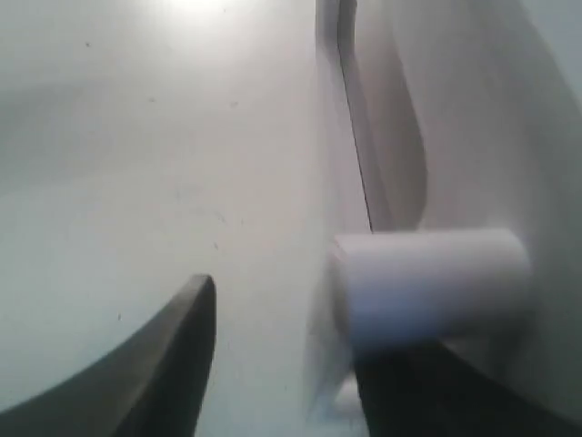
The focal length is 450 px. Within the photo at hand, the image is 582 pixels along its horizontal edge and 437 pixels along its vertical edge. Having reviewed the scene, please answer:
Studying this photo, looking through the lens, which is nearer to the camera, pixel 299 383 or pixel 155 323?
pixel 155 323

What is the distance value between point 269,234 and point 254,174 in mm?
58

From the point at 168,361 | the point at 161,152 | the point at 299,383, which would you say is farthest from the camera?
the point at 161,152

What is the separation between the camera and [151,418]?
61mm

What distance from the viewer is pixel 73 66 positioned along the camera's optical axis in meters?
0.444

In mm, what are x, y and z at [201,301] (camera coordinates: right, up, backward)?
(-19, -23, -99)

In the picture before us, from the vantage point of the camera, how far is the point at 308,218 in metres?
0.342

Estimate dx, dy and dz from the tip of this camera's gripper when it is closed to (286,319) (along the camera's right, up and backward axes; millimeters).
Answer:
(-1, -48, -179)

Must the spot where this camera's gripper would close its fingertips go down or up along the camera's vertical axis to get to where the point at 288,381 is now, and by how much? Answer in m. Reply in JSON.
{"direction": "down", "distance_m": 0.081}

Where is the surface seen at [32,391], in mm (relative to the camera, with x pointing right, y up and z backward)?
(-158, -118, -277)

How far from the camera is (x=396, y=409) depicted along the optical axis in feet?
0.271

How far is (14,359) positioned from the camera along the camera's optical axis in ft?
0.944

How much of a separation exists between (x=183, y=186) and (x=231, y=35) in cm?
19.1

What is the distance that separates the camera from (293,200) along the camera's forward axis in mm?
352

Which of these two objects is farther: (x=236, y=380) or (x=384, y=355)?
(x=236, y=380)

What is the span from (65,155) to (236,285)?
192 millimetres

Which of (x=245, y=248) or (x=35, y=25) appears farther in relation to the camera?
(x=35, y=25)

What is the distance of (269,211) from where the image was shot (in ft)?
1.139

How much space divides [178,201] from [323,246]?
4.69 inches

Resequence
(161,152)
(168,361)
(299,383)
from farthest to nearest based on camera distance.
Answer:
(161,152) > (299,383) > (168,361)

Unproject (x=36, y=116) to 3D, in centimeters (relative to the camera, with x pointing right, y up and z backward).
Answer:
(-22.7, 7.4, -40.6)

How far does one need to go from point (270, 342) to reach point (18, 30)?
0.429m

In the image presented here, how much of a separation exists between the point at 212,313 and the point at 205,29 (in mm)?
421

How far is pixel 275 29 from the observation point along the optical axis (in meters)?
0.467

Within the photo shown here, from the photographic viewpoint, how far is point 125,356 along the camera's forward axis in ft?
0.253

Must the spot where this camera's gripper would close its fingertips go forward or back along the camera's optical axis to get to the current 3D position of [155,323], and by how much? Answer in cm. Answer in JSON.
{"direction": "back", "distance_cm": 3.3}

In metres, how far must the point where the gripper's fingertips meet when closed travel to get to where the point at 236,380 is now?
0.182
